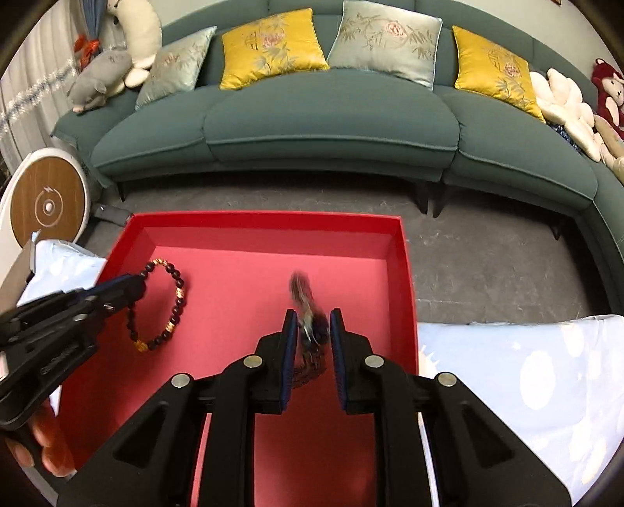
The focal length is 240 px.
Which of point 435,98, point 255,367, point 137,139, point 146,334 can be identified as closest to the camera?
point 255,367

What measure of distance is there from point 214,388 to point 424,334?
0.473 feet

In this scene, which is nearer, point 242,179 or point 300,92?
point 300,92

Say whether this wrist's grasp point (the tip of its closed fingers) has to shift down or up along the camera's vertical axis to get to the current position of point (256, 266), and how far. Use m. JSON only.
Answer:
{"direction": "up", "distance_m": 0.025}

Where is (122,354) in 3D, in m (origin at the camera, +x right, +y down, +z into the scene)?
(-0.168, 0.090, 0.148)

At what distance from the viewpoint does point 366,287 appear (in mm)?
181

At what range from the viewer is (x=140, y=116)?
68.1 centimetres

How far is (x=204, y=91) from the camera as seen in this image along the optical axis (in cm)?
71.0

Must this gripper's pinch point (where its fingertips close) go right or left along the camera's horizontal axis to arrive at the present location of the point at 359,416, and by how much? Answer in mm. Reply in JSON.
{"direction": "right", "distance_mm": 29}

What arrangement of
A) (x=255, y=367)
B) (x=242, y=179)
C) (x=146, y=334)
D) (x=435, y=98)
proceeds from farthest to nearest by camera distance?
1. (x=242, y=179)
2. (x=435, y=98)
3. (x=146, y=334)
4. (x=255, y=367)

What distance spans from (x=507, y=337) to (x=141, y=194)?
139.9 centimetres

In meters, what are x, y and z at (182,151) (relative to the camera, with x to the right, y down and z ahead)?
(-0.409, -0.320, 0.627)

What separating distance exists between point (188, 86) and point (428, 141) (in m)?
0.960

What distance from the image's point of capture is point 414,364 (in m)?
0.103

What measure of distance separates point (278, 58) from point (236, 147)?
43.6 cm

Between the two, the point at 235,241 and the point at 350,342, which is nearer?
the point at 350,342

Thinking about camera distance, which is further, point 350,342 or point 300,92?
point 300,92

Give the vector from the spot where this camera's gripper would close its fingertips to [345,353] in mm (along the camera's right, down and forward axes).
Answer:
(11, 1, -46)

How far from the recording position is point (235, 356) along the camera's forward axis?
0.153 metres

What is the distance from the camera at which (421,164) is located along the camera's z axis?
0.566 meters

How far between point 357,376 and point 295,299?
106 millimetres

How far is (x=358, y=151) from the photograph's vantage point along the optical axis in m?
0.558

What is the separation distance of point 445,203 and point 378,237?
27.24 inches

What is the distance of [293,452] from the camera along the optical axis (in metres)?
0.111

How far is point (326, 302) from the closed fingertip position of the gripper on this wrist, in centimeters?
4.7

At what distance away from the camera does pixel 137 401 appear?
4.92 inches

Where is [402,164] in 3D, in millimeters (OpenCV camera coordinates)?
(245, -242, 591)
